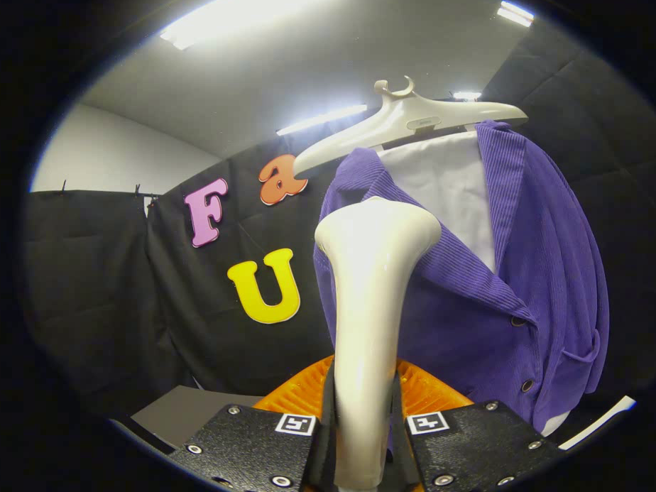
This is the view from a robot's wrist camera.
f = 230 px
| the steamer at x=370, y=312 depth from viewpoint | 11 cm |
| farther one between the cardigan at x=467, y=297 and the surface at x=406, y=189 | the surface at x=406, y=189 |
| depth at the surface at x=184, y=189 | 95 cm |
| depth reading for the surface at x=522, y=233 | 17 cm |
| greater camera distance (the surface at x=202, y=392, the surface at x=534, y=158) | the surface at x=202, y=392 |
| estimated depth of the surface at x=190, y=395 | 42 cm |
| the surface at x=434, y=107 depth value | 25 cm |
